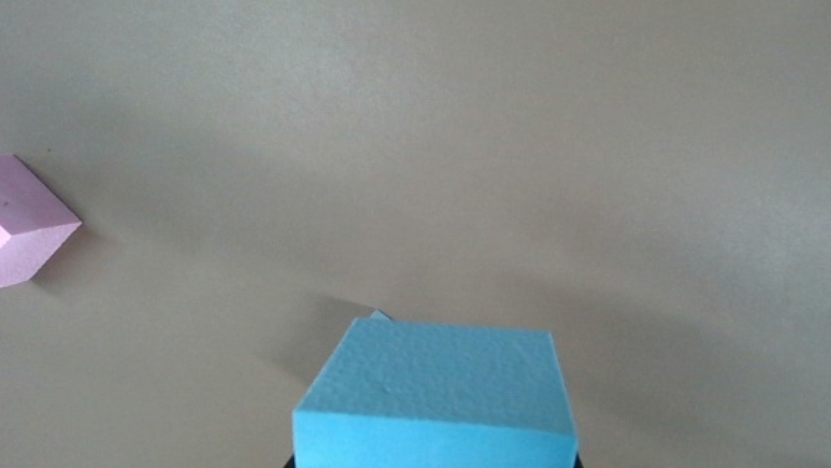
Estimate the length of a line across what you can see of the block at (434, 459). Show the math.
Real span: about 5.8 cm
Edge pixels: (296, 459), (574, 459)
Span in pixels = 574 - 296 = 278 px
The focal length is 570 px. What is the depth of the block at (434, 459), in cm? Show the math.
Depth = focal length * real span / span in pixels = 570 * 5.8 / 278 = 11.9 cm
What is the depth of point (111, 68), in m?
0.366
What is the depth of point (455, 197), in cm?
37.5
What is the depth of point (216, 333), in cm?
39.9
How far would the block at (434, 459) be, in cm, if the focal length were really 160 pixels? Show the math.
Depth = focal length * real span / span in pixels = 160 * 5.8 / 278 = 3.3 cm
